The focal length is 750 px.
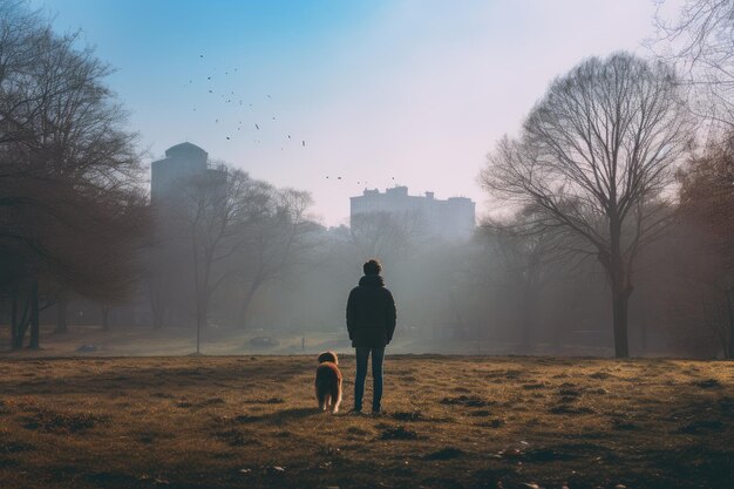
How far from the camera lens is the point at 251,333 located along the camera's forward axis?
255 ft

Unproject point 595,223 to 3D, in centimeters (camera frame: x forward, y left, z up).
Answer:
(3800, -1150, 106)

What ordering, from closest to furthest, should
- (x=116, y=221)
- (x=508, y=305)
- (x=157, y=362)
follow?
(x=157, y=362)
(x=116, y=221)
(x=508, y=305)

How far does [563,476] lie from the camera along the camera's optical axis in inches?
291

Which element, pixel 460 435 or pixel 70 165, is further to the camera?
pixel 70 165

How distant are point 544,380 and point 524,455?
9.24m

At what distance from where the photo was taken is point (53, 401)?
40.5 feet

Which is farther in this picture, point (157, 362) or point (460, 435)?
point (157, 362)

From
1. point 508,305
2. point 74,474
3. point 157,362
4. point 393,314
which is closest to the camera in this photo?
point 74,474

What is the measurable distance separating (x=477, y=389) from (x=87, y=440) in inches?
328

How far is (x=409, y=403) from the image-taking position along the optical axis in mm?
12703

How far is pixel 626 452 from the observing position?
28.0ft

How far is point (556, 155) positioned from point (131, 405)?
87.7ft

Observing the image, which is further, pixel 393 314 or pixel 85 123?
pixel 85 123

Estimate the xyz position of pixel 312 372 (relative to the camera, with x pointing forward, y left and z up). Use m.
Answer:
(18.73, 1.35, -3.18)

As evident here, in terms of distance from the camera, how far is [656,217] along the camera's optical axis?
4116cm

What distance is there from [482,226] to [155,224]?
59.2 feet

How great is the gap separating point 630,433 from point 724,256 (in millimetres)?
20942

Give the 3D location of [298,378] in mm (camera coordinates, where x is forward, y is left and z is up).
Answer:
(17219, 1567, -3053)

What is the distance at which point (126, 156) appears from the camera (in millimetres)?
33688

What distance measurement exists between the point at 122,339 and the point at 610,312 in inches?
1609

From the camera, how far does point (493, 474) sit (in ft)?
24.2

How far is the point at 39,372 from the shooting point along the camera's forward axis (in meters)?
18.3
